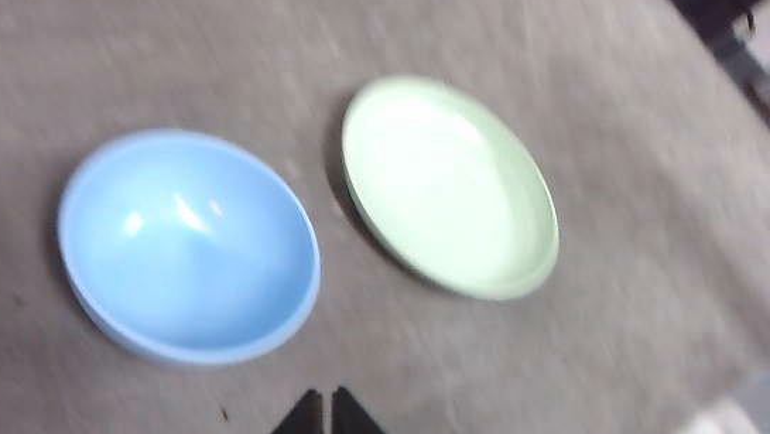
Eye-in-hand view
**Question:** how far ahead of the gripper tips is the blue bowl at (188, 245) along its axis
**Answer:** 247 millimeters or so.

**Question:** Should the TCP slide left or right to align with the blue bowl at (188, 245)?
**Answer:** Left, I think.

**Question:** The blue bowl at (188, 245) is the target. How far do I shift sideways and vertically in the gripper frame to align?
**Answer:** The gripper should go 83 millimeters left and 55 millimeters down.

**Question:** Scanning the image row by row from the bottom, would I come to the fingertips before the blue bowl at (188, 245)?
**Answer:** Yes.

